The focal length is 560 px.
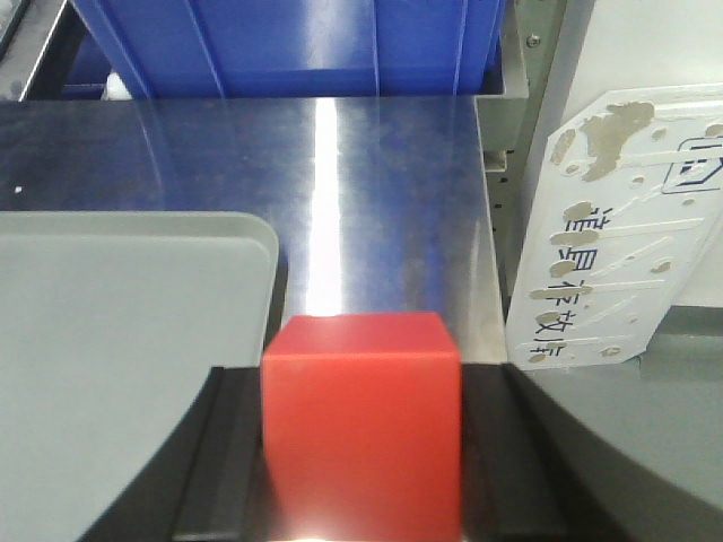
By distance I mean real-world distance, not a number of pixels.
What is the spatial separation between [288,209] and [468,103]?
7.10 inches

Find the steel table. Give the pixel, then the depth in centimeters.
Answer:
[340, 169], 42.0 centimeters

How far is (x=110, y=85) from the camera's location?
1.758 ft

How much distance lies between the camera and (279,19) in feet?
1.399

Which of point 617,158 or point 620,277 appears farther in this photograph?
point 620,277

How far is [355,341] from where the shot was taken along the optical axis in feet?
0.329

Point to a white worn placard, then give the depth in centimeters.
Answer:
[616,226], 84.4 centimeters

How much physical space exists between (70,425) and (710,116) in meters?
0.767

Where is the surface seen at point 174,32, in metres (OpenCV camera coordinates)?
(-0.146, -0.175, 0.446)

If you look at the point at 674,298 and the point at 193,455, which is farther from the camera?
the point at 674,298

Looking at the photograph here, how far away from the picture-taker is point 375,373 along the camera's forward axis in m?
0.092

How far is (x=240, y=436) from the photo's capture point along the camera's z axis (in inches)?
3.60

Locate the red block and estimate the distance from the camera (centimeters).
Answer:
(362, 424), 9.3 centimeters

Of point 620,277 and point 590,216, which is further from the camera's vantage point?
point 620,277

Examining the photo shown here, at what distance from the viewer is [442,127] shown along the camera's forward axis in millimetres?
444

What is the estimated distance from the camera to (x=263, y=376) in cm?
9.2

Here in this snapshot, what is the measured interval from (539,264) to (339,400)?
0.864 m

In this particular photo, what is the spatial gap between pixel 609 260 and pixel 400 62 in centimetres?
60.2

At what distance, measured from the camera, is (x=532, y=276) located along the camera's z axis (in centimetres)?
92.4

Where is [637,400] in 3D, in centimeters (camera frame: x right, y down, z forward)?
(53.6, 28.5, 108.7)
